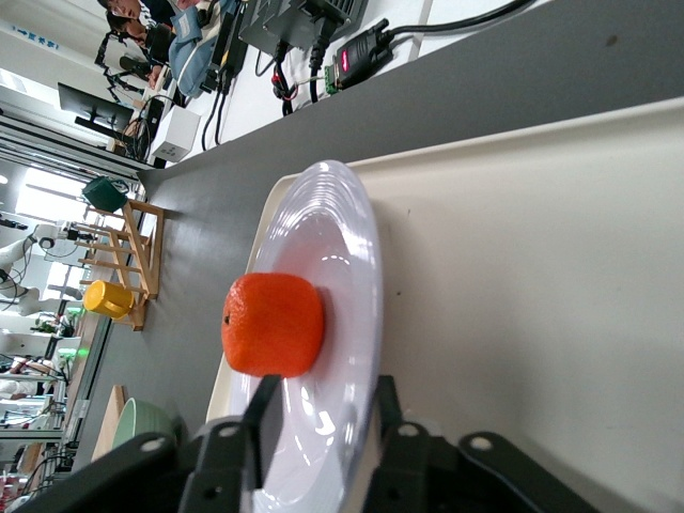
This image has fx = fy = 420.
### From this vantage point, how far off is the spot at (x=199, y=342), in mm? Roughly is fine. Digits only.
500

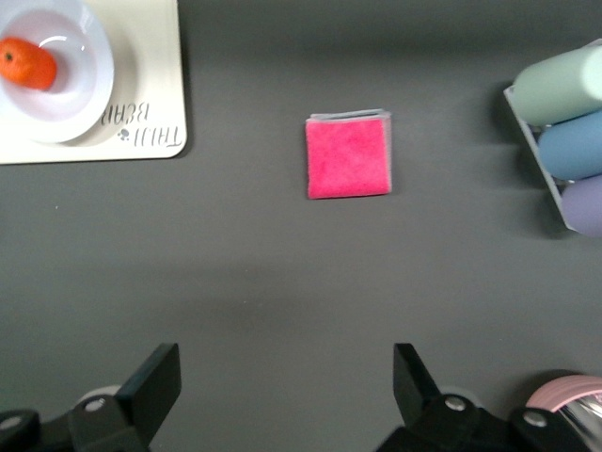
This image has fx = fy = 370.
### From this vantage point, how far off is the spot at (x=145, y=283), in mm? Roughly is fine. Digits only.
609

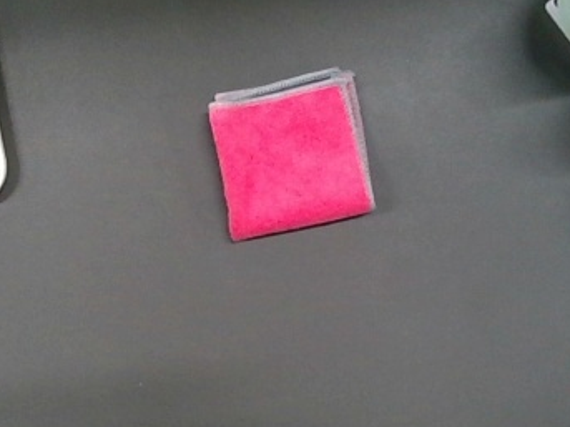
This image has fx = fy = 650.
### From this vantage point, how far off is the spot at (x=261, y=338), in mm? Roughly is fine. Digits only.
554

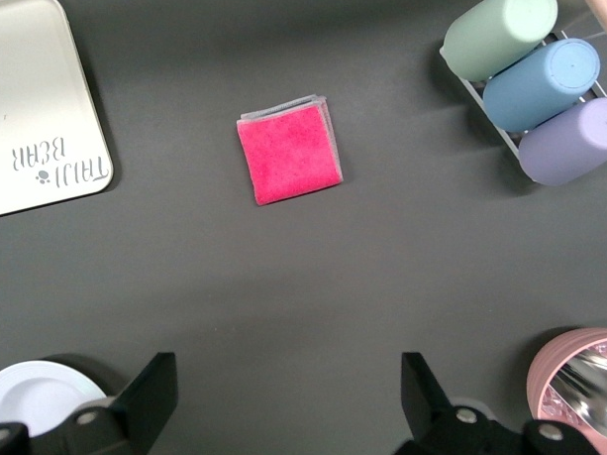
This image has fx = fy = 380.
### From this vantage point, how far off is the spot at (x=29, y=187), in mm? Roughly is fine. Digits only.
545

